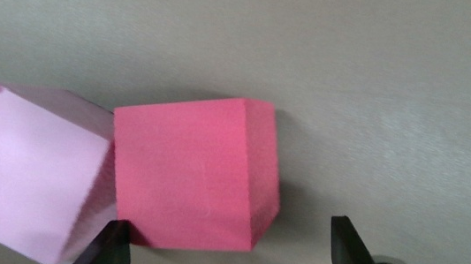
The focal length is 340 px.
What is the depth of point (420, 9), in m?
0.20
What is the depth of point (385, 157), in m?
0.20
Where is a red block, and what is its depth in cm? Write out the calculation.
Location: (193, 171)
Opposite edges: (194, 101), (200, 249)
Span in pixels = √((200 - 194)² + (249 - 101)²) = 148 px
True span ≈ 5.9 cm
Distance from the camera = focal length × true span / span in pixels = 340 × 5.9 / 148 = 13.6 cm
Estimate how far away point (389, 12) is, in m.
0.20
